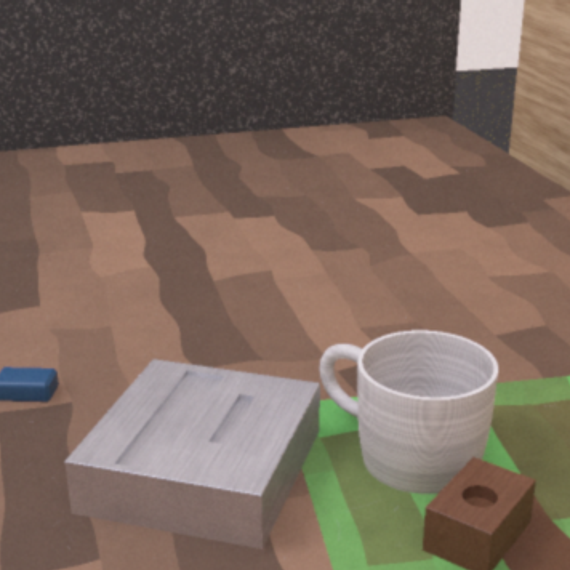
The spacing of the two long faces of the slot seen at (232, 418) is 1.1 centimeters.
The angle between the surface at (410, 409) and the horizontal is 90 deg.
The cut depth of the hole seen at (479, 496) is 0.9 centimeters.
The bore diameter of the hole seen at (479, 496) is 2.1 centimeters.
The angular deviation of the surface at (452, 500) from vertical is 90 deg.
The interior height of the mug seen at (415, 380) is 6.9 centimeters.
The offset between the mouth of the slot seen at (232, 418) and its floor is 0.4 centimeters.
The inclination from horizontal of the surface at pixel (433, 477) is 82 deg.
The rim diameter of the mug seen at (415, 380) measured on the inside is 8.4 centimeters.
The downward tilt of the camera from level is 25 deg.
